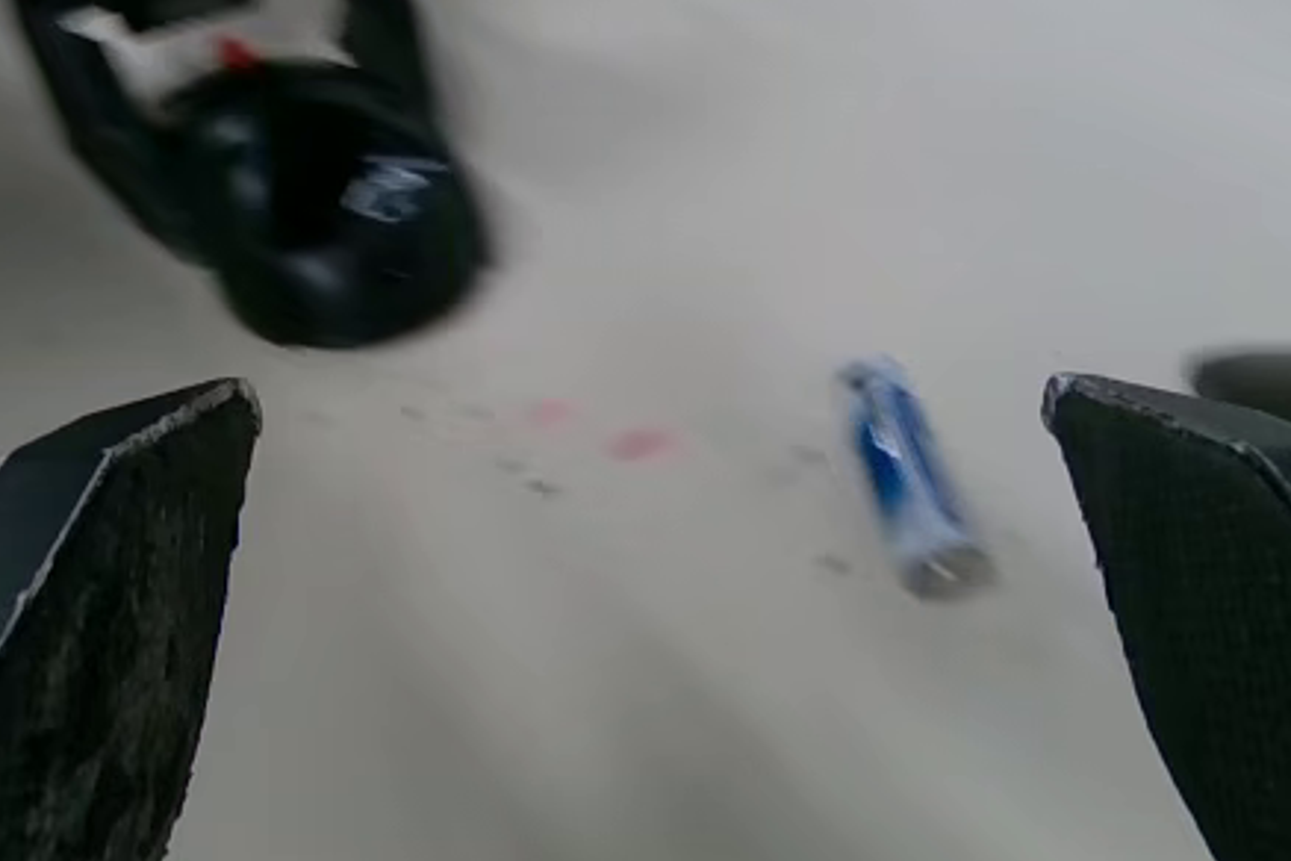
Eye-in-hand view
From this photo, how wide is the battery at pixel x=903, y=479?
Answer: About 0.014 metres.
